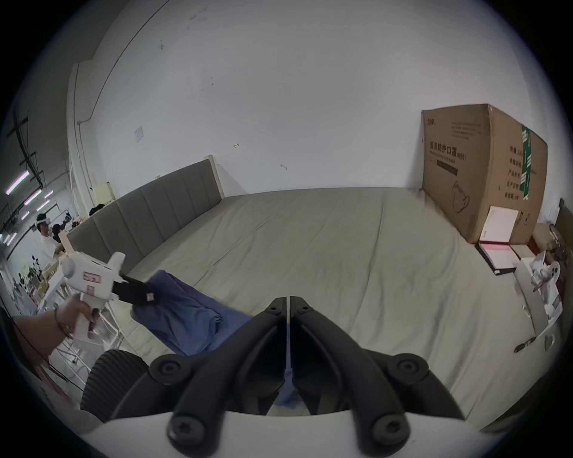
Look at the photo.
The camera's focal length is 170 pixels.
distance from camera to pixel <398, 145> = 79.2 cm
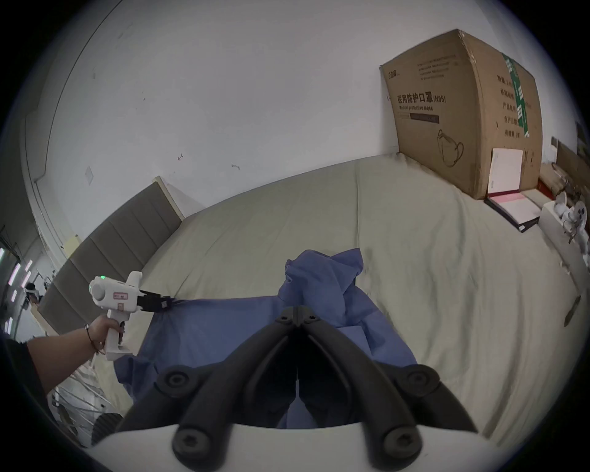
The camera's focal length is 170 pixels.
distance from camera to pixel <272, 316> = 27.5 cm
